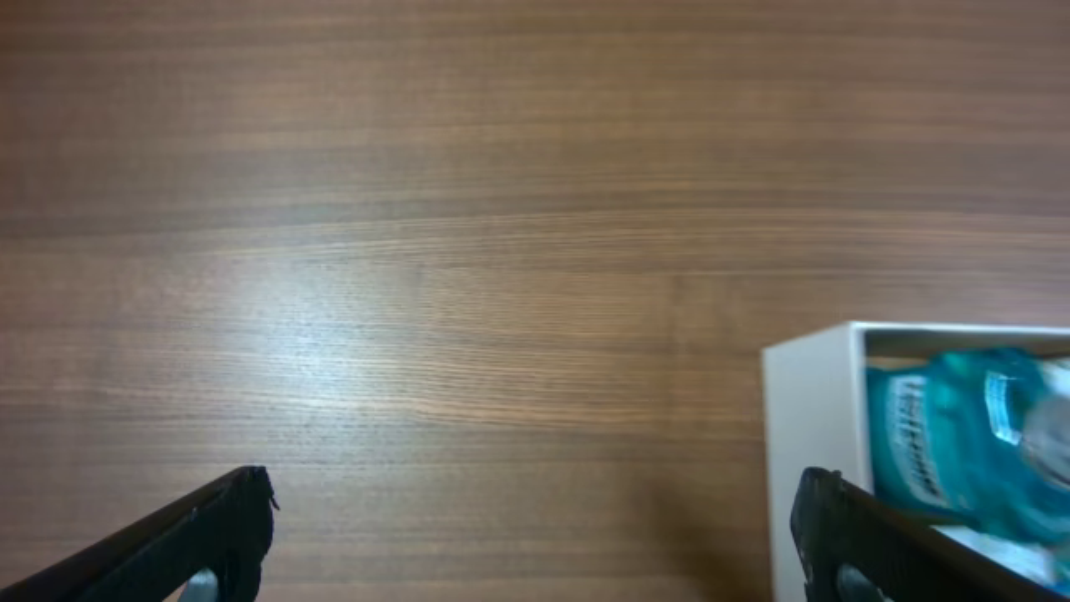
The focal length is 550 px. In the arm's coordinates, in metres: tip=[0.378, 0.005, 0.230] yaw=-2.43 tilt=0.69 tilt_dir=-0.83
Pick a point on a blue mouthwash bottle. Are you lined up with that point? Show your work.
Blue mouthwash bottle: at (967, 415)
Spot straight below the gripper: (542, 451)
Gap right in the picture ≈ 0.167 m
Gap up in the picture ≈ 0.019 m
Picture right, in the arm's axes = (cos(yaw), sin(yaw)) = (cos(-2.43), sin(-2.43)) = (-0.757, -0.653)
Picture up, in the arm's axes = (-sin(yaw), cos(yaw)) = (0.653, -0.757)
Move = gap right × picture right + gap up × picture up = 0.167 × (-0.757, -0.653) + 0.019 × (0.653, -0.757) = (-0.114, -0.123) m
Goal = tip + move = (0.378, 0.005) + (-0.114, -0.123) = (0.264, -0.118) m
Distance to move = √((-0.114)² + (-0.123)²) = 0.168 m
Lined up (within 0.02 m)? 0.168 ≥ 0.02, so no
